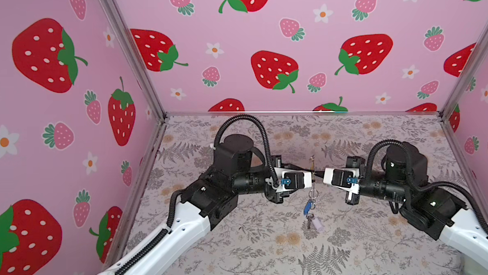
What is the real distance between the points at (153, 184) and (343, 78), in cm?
79.1
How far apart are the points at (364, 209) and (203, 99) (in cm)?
75.8
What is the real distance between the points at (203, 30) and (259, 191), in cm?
65.4
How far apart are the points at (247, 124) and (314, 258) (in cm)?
58.5
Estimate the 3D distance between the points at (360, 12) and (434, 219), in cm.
70.5
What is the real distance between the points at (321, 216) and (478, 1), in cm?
83.0
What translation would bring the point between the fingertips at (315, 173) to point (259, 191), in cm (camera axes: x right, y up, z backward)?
-12.3, -3.0, 6.3
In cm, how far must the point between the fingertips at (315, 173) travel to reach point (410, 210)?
21.7
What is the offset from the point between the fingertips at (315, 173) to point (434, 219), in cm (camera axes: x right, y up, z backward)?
19.0, -6.3, 16.3
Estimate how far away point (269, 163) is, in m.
0.548
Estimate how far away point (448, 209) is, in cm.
52.3
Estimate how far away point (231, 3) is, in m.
0.932
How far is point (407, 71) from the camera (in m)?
1.125
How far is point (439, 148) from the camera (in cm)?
112.9
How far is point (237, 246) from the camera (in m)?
0.895
